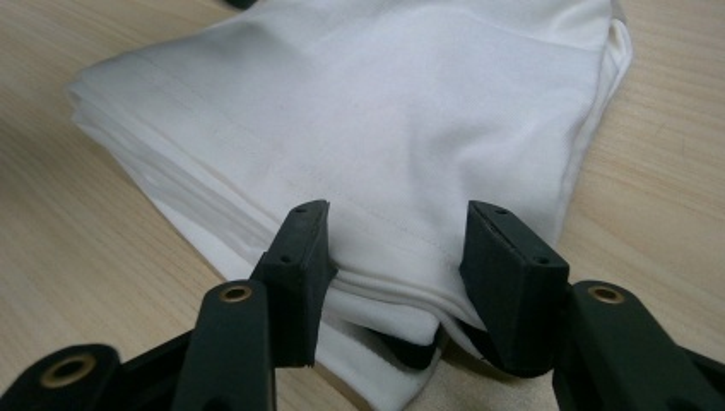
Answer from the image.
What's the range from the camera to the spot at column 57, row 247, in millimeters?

130

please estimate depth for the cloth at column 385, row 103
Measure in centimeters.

15.2

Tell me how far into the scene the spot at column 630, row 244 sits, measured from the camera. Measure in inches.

4.7

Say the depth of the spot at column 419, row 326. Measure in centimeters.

8.8

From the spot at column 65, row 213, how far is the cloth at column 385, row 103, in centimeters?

13.0

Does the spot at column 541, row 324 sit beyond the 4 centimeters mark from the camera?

yes

